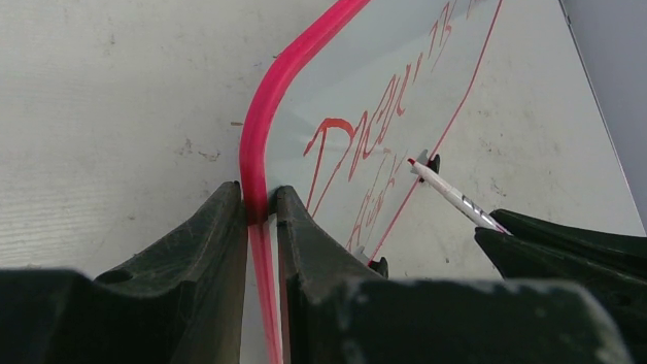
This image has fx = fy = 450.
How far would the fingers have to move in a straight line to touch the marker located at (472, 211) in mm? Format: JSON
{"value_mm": 201}

